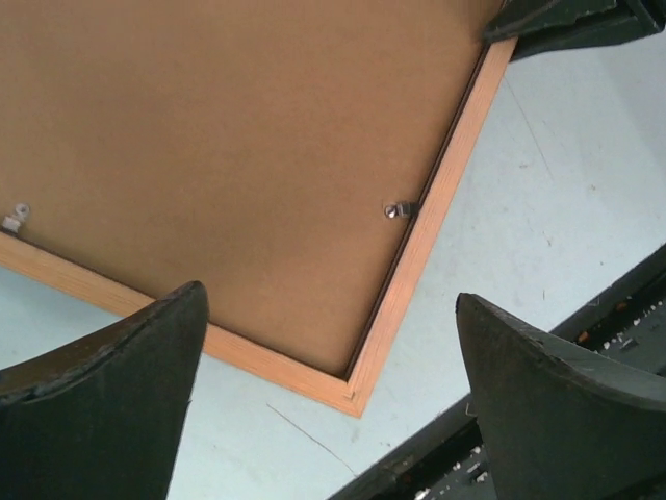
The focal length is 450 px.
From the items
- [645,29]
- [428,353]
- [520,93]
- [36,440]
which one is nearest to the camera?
[36,440]

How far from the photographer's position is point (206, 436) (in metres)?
0.265

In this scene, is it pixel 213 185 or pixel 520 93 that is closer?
pixel 213 185

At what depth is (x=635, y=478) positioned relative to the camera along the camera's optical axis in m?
0.062

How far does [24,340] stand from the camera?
244 mm

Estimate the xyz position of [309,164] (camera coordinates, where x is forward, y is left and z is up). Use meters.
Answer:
(0.267, 0.014, 0.051)

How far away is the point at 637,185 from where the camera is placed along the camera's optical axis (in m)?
0.351

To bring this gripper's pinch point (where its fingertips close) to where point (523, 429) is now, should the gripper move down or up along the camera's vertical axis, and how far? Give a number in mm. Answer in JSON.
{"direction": "down", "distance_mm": 21}

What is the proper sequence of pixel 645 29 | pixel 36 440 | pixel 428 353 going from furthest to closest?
pixel 428 353
pixel 645 29
pixel 36 440

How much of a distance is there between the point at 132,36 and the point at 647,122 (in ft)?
1.251

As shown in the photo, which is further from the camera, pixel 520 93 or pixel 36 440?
pixel 520 93

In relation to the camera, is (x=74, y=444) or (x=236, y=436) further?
(x=236, y=436)

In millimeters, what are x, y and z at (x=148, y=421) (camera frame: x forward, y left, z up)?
(104, 43, -40)

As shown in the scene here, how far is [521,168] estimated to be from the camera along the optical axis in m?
0.326

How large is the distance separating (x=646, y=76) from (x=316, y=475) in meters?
0.394

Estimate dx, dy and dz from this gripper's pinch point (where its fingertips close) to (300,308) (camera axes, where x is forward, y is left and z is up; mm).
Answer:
(109, 18, -16)

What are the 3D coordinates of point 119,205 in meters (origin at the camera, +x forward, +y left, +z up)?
(0.245, 0.117, 0.024)

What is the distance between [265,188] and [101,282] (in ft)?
0.334

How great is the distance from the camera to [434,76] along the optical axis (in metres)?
0.281

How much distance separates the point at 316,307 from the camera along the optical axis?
259 mm

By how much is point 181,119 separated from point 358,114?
0.104 m

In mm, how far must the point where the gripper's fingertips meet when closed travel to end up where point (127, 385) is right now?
70

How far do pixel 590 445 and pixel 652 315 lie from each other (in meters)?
0.347

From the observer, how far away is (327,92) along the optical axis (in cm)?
27.0

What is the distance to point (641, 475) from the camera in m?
0.060

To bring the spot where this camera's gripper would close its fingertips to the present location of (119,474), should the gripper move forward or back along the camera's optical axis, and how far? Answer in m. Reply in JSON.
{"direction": "back", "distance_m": 0.059}

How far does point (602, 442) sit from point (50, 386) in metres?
0.088
